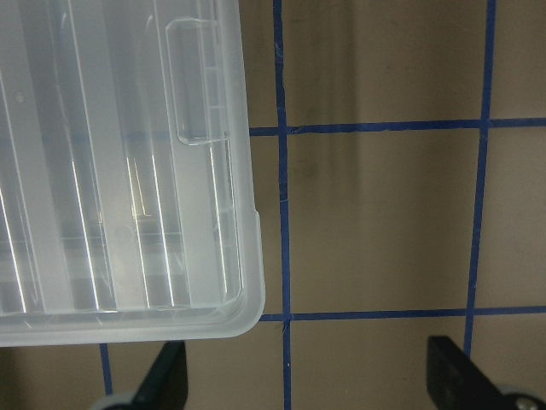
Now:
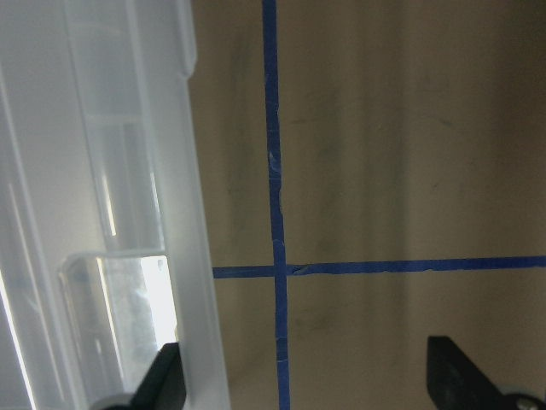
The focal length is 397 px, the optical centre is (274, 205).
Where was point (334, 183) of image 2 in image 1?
[320, 65]
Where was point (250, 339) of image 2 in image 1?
[260, 184]
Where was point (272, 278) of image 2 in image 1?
[277, 136]
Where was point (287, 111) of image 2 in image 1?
[288, 13]
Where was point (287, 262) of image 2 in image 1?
[288, 124]
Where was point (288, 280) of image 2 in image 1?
[288, 138]
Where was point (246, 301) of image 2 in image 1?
[258, 154]
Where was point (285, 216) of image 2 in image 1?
[286, 89]
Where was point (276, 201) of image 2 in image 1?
[280, 78]
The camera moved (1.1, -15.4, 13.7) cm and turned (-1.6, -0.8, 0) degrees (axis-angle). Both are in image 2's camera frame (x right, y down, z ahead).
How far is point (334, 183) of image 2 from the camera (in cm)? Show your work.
In image 1: (320, 65)
Lens distortion: small
Without the rotation = (320, 65) rotated by (1.6, 0.8, 0) degrees = (326, 52)
Shift in y = 52 - 183 = -131 px
Pixels from centre = 52 - 205 = -153 px
Depth = (focal length × move down - pixels from centre × move ahead) / shift = (397 × (-15.4) - (-153) × 13.7) / (-131) = (-6113.8 - (-2096.1)) / (-131) = -4017.7 / (-131) = 30.7 cm
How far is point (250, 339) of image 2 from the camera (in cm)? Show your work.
In image 1: (260, 184)
Lens distortion: small
Without the rotation = (260, 184) rotated by (1.6, 0.8, 0) degrees = (266, 173)
Shift in y = 173 - 339 = -166 px
Pixels from centre = 173 - 205 = -32 px
Depth = (focal length × move down - pixels from centre × move ahead) / shift = (397 × (-15.4) - (-32) × 13.7) / (-166) = (-6113.8 - (-438.4)) / (-166) = -5675.4 / (-166) = 34.2 cm
